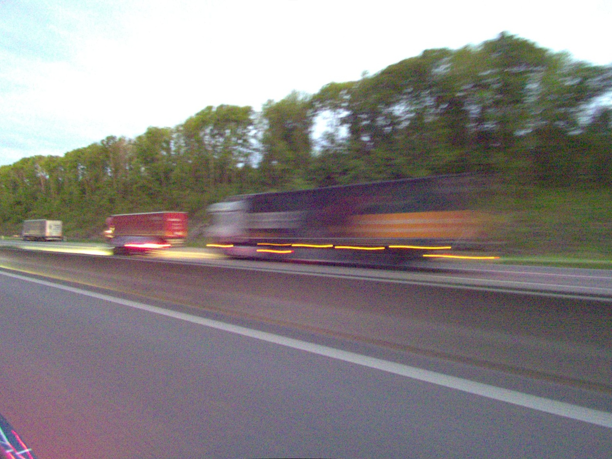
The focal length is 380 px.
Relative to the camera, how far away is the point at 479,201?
49.2ft

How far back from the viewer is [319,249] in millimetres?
20542

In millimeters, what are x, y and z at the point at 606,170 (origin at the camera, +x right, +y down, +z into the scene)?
(35570, -6836, 46275)

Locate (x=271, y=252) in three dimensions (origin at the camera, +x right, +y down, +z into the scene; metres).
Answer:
(-2.01, 1.30, 22.12)

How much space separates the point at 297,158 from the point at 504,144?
37115mm

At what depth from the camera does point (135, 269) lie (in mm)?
9428

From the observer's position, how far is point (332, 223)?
1936cm

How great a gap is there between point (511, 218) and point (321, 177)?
57.0 m

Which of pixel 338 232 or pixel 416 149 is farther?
pixel 416 149

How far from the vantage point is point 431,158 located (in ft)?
204

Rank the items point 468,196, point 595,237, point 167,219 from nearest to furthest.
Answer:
point 468,196
point 595,237
point 167,219

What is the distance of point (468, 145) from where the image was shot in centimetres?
5728

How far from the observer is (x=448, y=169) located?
56468 millimetres

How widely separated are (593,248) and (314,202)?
28473 millimetres

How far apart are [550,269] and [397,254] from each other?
22.5 ft

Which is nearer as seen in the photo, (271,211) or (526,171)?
(271,211)

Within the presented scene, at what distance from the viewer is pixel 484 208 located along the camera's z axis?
1491 cm

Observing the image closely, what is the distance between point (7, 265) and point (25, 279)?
17.7 ft

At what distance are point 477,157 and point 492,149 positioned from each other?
733 centimetres

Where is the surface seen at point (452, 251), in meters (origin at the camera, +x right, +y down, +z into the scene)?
(6.15, 0.88, 16.22)

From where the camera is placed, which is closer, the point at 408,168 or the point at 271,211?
the point at 271,211

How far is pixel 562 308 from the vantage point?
3.92 m

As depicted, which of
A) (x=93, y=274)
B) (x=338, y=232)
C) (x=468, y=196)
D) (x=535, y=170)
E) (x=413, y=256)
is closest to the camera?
(x=93, y=274)
